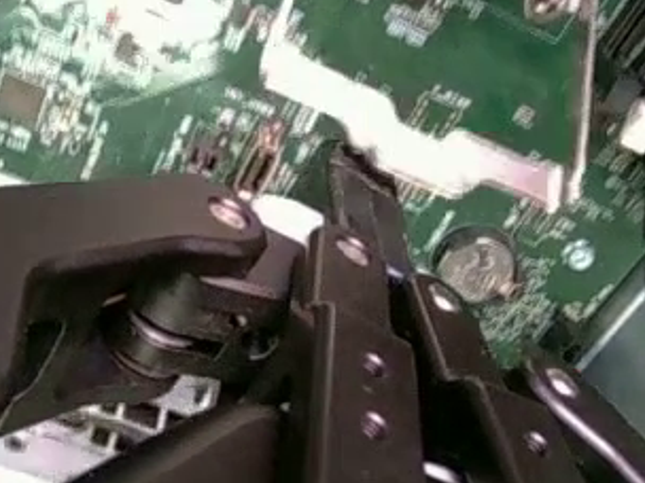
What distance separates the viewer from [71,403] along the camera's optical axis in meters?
0.104

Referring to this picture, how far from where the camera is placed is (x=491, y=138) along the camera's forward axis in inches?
8.22

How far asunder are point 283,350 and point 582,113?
0.126 m

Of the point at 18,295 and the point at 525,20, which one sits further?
the point at 525,20

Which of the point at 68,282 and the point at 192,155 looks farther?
the point at 192,155

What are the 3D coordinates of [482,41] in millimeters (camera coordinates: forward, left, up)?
(196, -37, 46)

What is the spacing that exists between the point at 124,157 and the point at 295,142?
0.143ft

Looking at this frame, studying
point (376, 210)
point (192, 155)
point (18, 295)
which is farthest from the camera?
point (192, 155)

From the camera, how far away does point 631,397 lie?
0.215m

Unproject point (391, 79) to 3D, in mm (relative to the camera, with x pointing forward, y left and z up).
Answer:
(200, -16, 38)

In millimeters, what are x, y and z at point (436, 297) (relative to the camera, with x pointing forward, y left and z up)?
(129, -17, -9)

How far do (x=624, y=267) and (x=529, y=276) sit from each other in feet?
0.083

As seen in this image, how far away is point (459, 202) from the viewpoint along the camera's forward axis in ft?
0.717

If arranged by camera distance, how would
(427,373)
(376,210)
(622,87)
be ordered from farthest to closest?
(622,87) → (376,210) → (427,373)

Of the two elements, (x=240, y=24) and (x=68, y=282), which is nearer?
(x=68, y=282)

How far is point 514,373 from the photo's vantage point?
0.405 ft

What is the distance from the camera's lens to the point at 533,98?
0.668 feet

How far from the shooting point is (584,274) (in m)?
0.231

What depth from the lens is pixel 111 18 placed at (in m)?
0.190

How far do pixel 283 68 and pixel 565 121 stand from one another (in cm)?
7.0

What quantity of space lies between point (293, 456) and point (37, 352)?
3.6 cm

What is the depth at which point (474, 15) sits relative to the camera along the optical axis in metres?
0.193

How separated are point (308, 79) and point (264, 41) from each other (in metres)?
0.014
